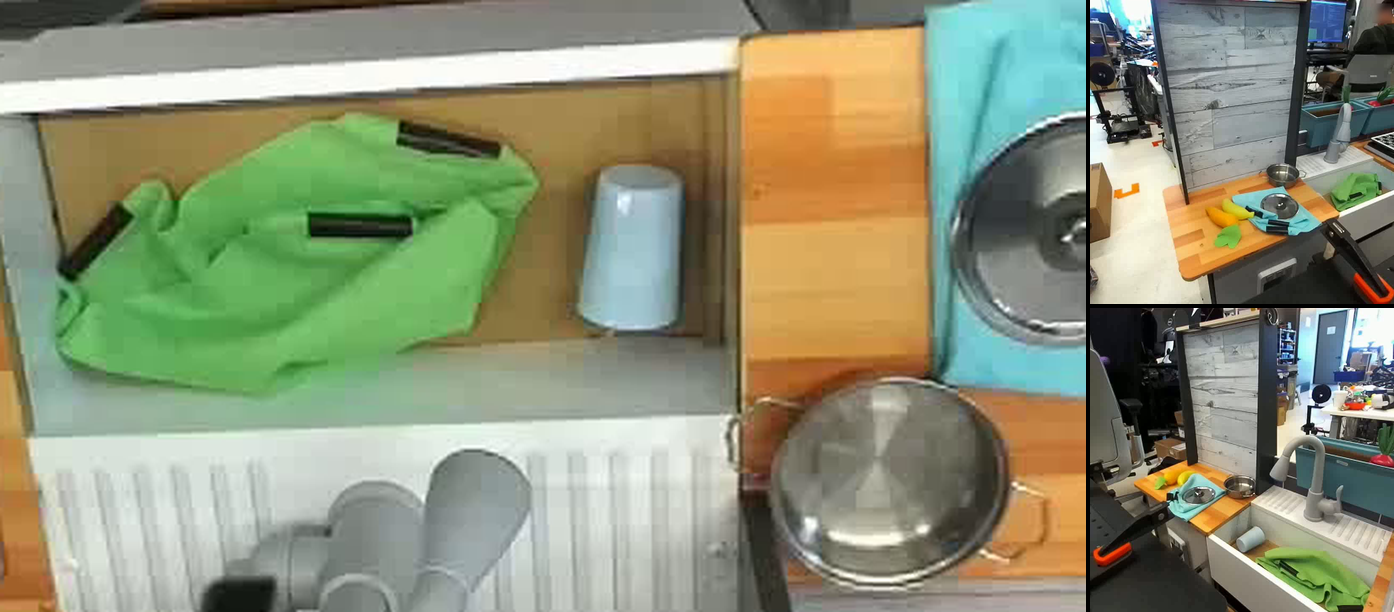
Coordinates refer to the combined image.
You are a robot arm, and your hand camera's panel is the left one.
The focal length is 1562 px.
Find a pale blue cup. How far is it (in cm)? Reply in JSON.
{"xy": [631, 248], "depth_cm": 72.1}
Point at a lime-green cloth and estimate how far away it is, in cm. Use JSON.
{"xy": [299, 254], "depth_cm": 74.4}
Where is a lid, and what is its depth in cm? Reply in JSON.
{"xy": [1082, 227], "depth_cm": 62.8}
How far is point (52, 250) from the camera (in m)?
0.77
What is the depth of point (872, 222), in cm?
64.3
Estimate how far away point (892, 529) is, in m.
0.69
